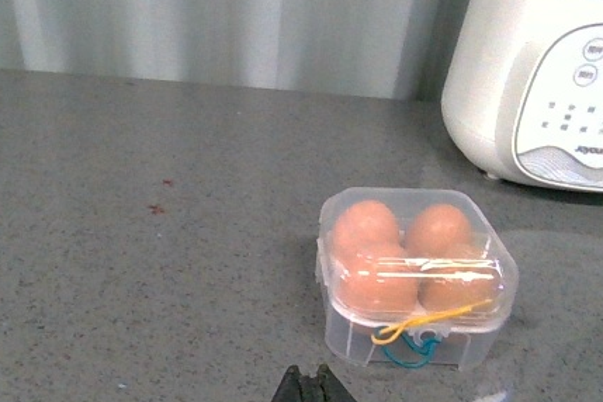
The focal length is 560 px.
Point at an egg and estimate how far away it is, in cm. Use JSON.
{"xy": [377, 287], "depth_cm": 29.0}
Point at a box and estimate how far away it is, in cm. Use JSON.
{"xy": [416, 273], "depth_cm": 29.0}
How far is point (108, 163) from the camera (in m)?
0.507
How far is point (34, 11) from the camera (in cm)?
68.9
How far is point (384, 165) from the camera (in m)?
0.544
